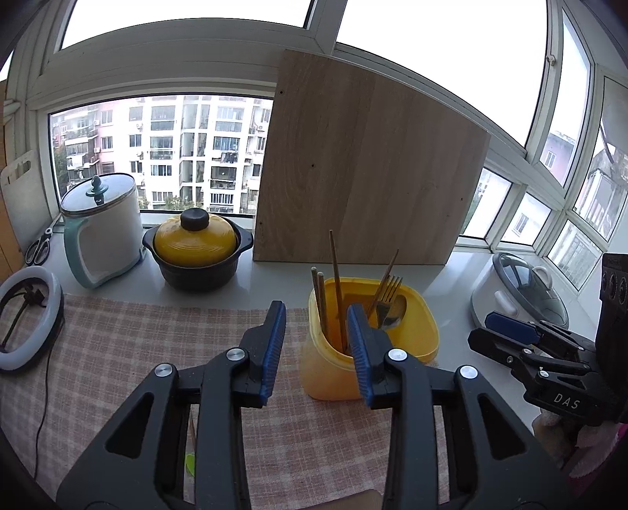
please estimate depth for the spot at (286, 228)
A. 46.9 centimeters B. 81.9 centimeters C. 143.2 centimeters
A
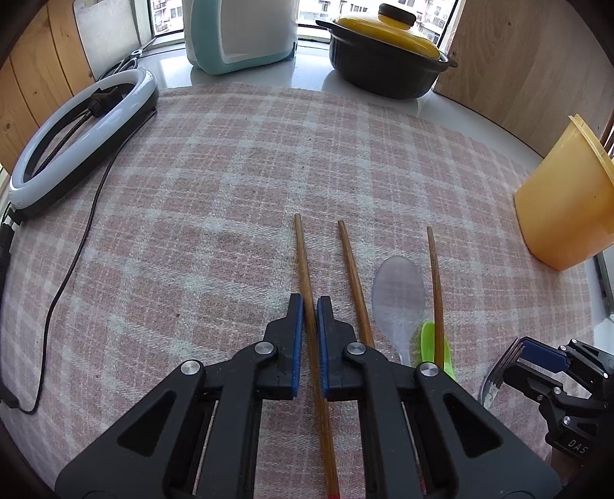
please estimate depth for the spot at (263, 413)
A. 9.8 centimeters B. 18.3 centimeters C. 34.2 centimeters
A
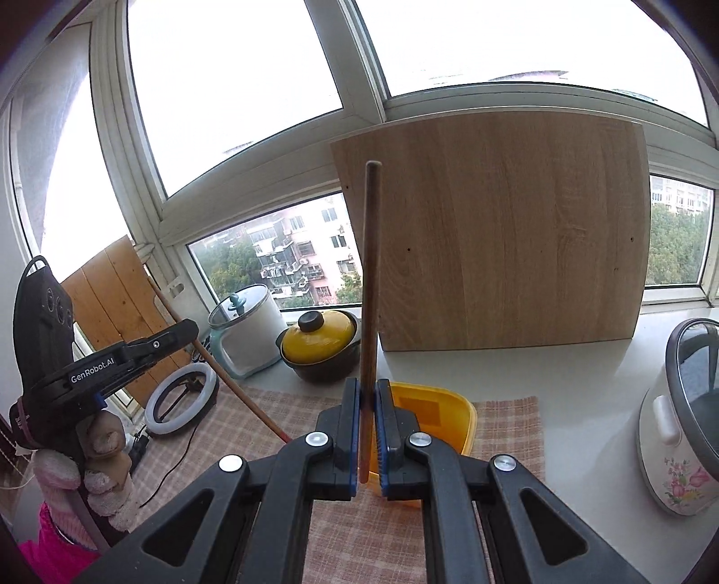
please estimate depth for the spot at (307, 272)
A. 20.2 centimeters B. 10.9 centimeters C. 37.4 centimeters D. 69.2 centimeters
D
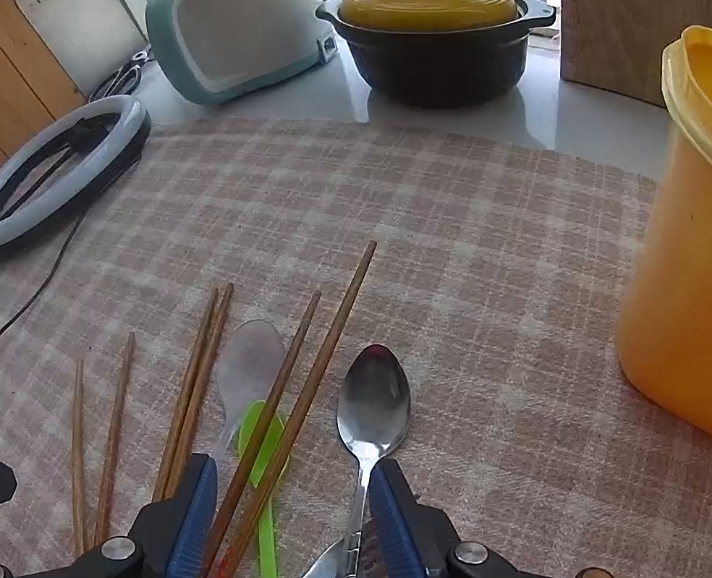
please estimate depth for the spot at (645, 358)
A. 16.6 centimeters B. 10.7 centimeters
A
